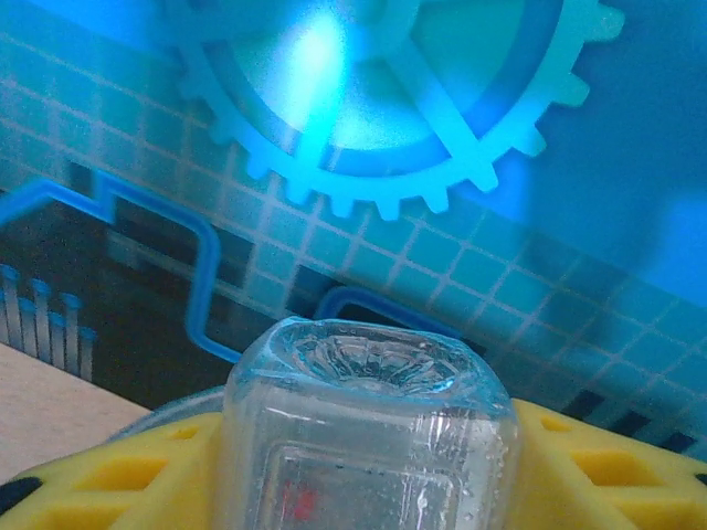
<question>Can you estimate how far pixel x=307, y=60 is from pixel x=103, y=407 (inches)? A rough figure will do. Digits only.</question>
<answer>18</answer>
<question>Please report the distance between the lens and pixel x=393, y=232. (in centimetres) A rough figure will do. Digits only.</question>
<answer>33</answer>
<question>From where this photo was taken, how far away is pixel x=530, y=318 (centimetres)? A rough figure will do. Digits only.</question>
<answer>34</answer>
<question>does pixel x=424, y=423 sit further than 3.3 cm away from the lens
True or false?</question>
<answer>true</answer>
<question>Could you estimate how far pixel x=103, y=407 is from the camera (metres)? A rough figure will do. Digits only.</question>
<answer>0.50</answer>
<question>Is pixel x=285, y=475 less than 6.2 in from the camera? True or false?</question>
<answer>true</answer>
